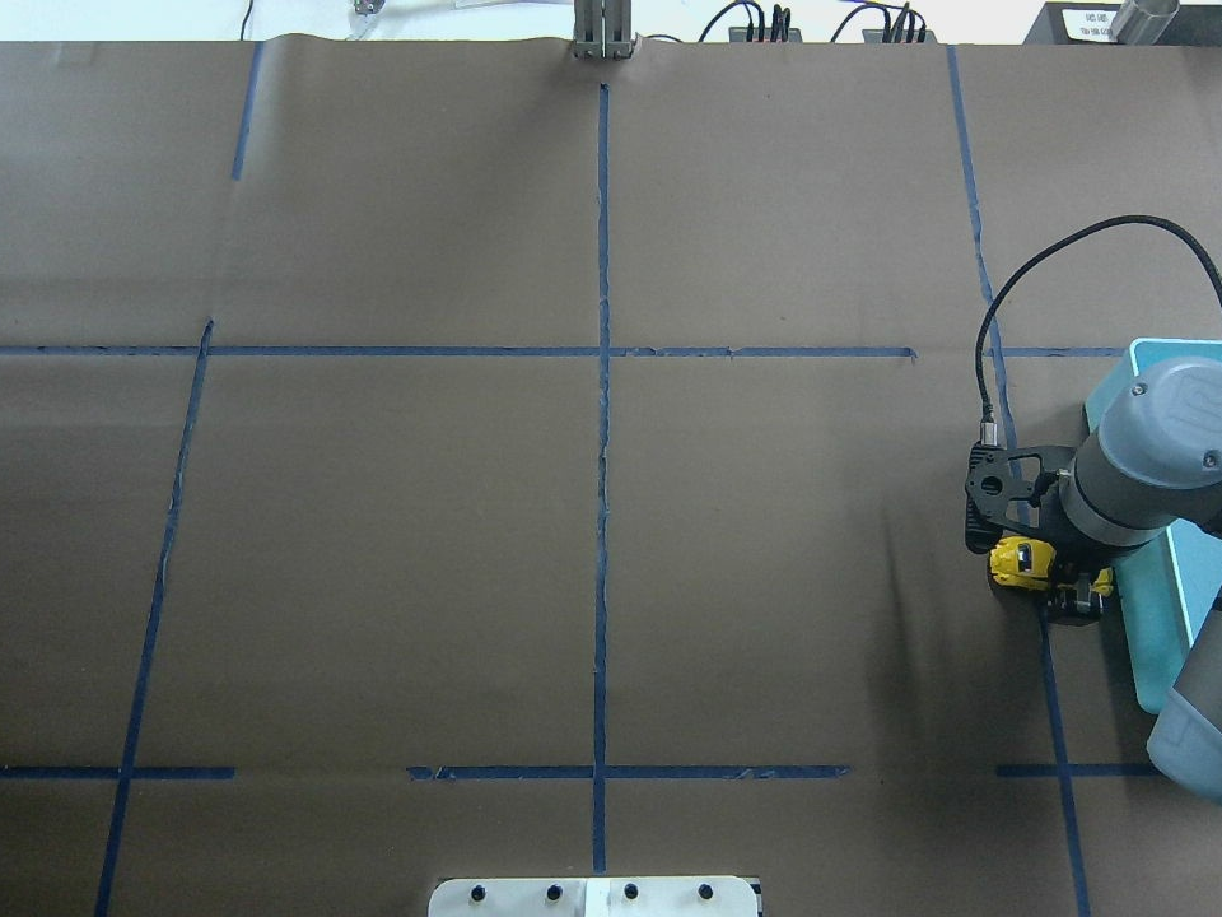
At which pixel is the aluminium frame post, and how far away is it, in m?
(601, 28), 0.990 m
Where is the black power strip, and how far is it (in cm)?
(913, 28), 112.9 cm
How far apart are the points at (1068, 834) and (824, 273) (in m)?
0.565
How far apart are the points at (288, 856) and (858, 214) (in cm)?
82.4
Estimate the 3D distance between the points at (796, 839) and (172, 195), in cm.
90.2
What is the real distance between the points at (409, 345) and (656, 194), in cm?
31.4
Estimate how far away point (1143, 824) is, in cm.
74.4
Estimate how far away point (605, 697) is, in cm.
77.9
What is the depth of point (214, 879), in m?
0.722
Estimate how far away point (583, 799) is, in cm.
75.0
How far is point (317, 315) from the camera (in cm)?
90.8
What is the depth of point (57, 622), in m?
0.795
